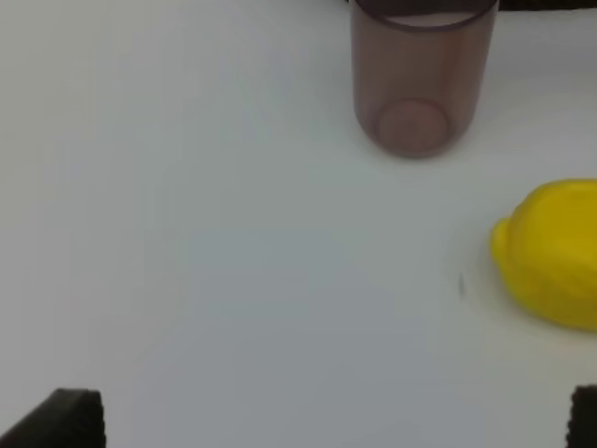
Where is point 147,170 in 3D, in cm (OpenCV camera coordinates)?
(-8.1, -2.9, 44.9)

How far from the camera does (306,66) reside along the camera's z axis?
488 mm

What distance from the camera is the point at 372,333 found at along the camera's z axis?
393 mm

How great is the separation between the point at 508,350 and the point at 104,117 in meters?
0.25

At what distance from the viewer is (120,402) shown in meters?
0.38

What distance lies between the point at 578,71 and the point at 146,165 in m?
0.25

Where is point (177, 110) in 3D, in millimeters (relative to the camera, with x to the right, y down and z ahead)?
(-68, -64, 471)

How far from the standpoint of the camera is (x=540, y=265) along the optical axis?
1.189 ft

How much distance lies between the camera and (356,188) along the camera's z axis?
440mm

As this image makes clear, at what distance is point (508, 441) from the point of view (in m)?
0.36

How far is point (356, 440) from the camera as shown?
1.197ft

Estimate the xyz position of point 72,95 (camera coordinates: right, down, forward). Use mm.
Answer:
(-129, -74, 479)

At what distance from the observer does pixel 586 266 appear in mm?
354

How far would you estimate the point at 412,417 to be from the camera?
37.0cm

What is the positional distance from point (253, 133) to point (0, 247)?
144 mm

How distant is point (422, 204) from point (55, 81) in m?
0.22

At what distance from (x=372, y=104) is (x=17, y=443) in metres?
0.34

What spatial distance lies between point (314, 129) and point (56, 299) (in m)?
0.16
